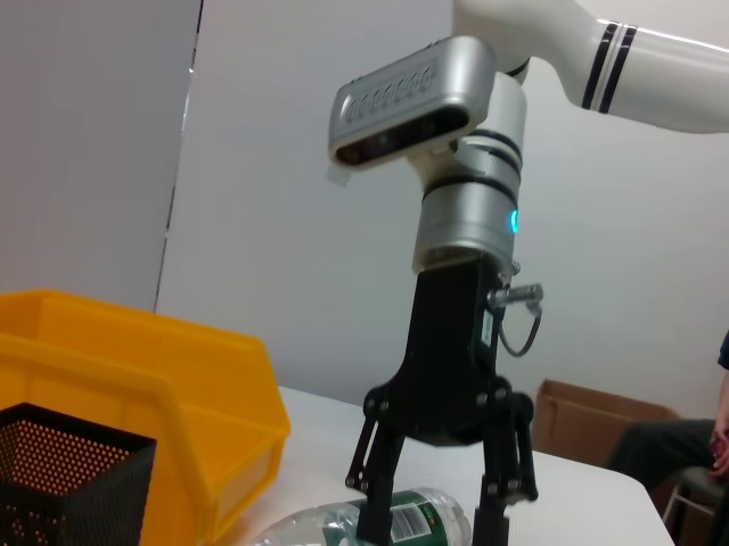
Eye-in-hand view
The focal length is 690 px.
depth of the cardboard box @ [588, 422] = 220.5 centimeters
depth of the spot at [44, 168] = 62.9 centimeters
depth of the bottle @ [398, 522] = 40.0 centimeters
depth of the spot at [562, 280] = 226.5 centimeters
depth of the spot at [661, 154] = 218.5 centimeters
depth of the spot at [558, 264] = 225.6 centimeters
